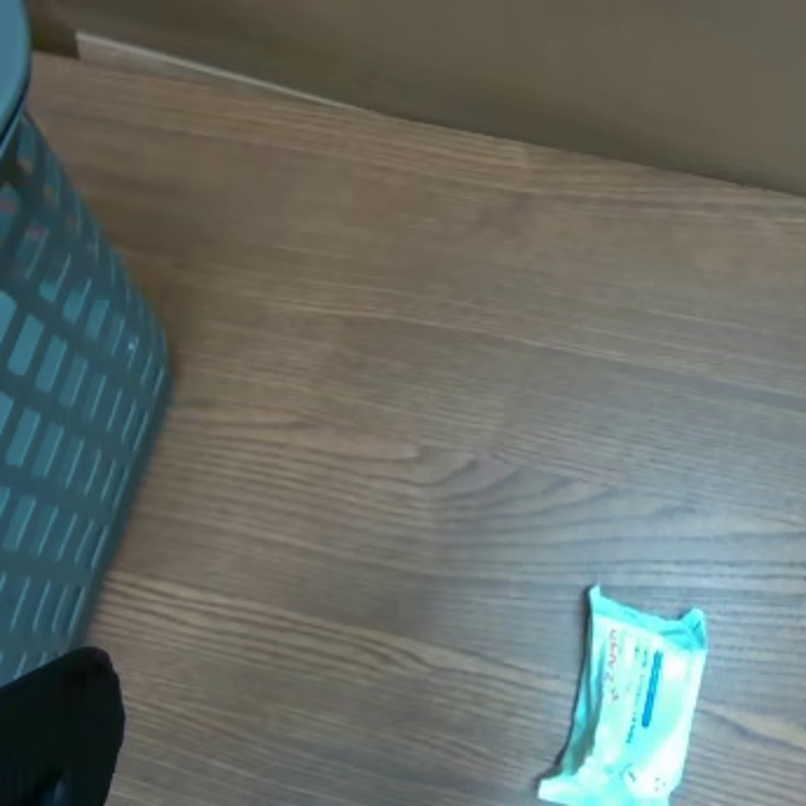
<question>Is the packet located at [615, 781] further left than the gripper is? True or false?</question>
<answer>False</answer>
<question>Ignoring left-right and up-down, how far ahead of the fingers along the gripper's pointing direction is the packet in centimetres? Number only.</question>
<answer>22.6</answer>
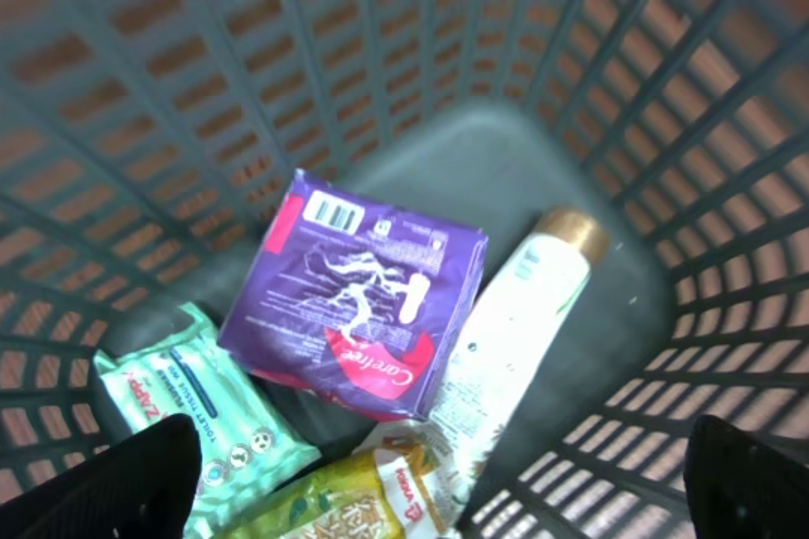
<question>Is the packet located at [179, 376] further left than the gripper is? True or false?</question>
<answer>True</answer>
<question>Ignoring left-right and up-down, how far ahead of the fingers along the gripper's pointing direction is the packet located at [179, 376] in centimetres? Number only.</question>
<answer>16.2</answer>
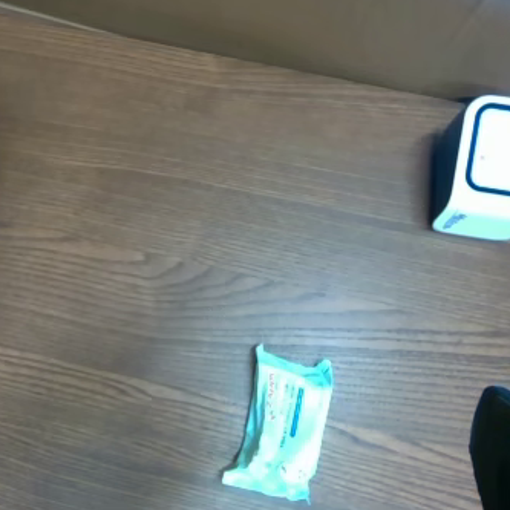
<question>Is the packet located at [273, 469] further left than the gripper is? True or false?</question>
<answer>False</answer>
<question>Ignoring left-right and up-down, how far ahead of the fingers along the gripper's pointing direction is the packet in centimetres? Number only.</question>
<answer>22.8</answer>
